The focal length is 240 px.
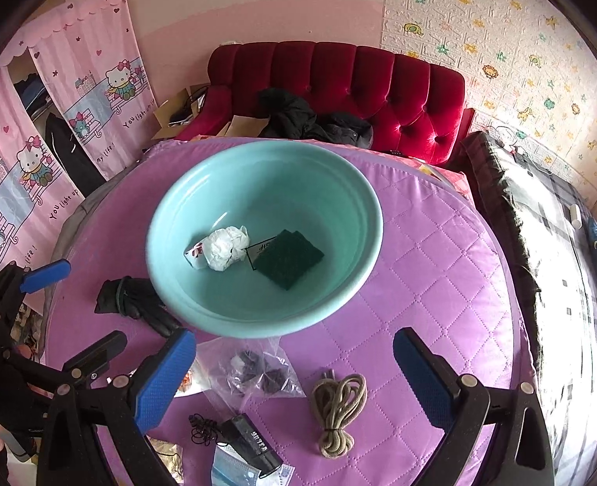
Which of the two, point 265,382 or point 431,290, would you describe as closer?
point 265,382

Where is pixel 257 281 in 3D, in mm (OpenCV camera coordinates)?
(-54, 50, 309)

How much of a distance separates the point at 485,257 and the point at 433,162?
0.899 metres

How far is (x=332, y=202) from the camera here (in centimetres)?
32.3

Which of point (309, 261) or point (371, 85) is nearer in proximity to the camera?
point (309, 261)

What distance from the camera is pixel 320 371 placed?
0.244 meters

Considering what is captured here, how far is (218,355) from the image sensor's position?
225 mm

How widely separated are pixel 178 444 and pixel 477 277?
47.3cm

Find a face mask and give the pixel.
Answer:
(247, 475)

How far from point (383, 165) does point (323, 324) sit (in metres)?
0.325

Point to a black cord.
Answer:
[203,429]

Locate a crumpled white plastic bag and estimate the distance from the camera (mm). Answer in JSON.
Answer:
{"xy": [224, 247], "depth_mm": 291}

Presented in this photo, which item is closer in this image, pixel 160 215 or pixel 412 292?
pixel 160 215

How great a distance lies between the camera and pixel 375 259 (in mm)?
216

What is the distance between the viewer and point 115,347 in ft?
0.366

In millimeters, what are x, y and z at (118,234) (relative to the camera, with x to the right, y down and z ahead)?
(-339, -22, 363)

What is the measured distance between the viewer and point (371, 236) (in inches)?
9.20

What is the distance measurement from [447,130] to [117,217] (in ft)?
4.133

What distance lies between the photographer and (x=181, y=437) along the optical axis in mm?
196

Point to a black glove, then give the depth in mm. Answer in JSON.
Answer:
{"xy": [134, 299], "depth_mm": 269}

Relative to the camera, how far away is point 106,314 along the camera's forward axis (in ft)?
0.928

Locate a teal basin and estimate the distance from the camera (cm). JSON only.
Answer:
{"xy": [363, 207], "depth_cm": 26.8}

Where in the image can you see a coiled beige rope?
[337,409]
